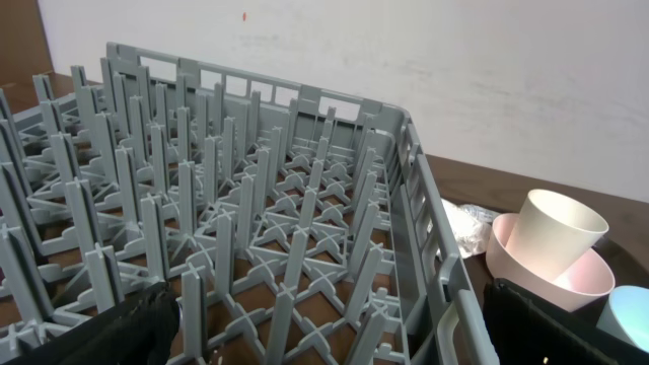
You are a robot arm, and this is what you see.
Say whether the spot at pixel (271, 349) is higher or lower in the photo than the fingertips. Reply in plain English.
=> The spot at pixel (271, 349) is lower in the photo.
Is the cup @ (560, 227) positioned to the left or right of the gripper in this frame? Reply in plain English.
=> Pretty sure it's right.
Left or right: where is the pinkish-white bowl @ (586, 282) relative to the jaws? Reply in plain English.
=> Right, I think.
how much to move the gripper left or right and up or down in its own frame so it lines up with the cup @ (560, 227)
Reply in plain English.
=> The alignment correction needed for the cup @ (560, 227) in the gripper's frame is 21.0cm right and 9.3cm down.
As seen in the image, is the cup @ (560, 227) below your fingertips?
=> No.
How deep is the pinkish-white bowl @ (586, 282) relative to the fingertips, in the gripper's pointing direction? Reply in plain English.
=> About 18.1cm along the axis.
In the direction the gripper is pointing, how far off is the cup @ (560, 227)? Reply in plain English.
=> Roughly 17.6cm.
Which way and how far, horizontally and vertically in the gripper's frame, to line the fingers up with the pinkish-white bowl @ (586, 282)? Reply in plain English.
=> It's 26.3cm right and 16.3cm down in the gripper's frame.
